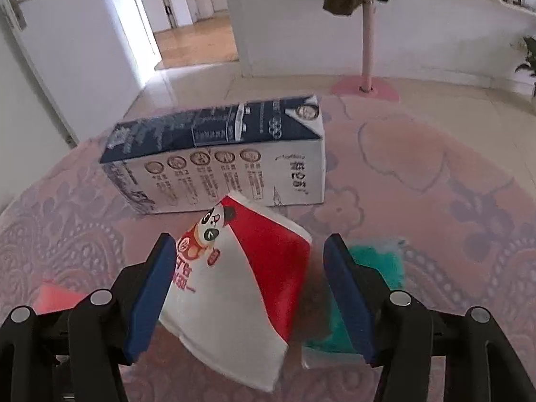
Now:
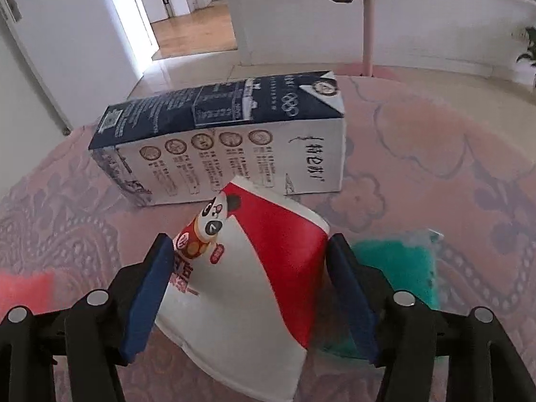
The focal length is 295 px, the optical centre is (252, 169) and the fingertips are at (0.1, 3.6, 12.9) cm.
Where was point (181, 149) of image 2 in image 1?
[181, 164]
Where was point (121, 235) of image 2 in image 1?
[127, 239]
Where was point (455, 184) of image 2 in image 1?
[431, 196]
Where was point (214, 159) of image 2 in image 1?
[210, 173]
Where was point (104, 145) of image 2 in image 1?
[113, 159]
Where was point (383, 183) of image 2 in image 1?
[363, 196]
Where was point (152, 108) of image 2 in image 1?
[157, 128]
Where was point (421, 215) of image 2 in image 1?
[397, 225]
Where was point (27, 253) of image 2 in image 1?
[38, 255]
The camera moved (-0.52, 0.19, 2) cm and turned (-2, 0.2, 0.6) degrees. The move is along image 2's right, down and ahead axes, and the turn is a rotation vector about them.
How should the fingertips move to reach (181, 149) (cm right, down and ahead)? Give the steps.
Same point in image 1: (181, 164)
Lens distortion: small
Without the rotation = (181, 164) rotated by (2, -0.2, -0.6) degrees = (180, 154)
Disparity in y = 154 - 149 = 5 px, too small to triangulate
Depth ≈ 13.7 cm
Right of the camera = (x - centre x) * depth / focal length = (181 - 252) * 13.7 / 295 = -3.3 cm
Down from the camera = (y - centre y) * depth / focal length = (149 - 169) * 13.7 / 295 = -0.9 cm
From the fingertips = (right, down, depth) - fingertips = (-3.3, -0.9, 13.7) - (0.1, 3.6, 12.9) = (-3.4, -4.5, 0.8) cm
If I closed now, would that point be between the fingertips? no
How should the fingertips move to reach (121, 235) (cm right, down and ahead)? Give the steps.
Same point in image 1: (127, 239)
Lens distortion: too large to triangulate
Depth ≈ 16.6 cm
Right of the camera ≈ -8.1 cm
Down from the camera ≈ 4.1 cm
From the fingertips = (right, down, depth) - fingertips = (-8.1, 4.1, 16.6) - (0.1, 3.6, 12.9) = (-8.2, 0.5, 3.7) cm
If I closed now, would that point be between the fingertips? no
